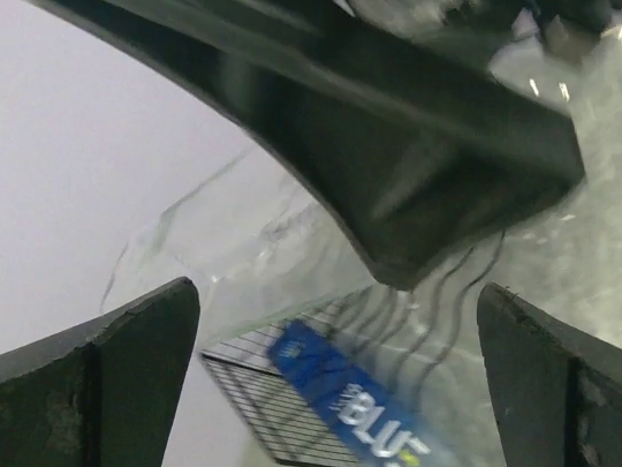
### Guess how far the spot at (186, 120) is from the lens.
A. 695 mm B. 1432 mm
A.

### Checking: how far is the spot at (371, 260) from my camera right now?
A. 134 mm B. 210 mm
A.

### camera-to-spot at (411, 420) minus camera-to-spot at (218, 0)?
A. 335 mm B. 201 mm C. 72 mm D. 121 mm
A.

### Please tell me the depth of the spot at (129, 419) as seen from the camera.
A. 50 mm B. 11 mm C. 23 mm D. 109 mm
D.

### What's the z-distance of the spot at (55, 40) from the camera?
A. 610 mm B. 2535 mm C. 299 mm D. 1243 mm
A.

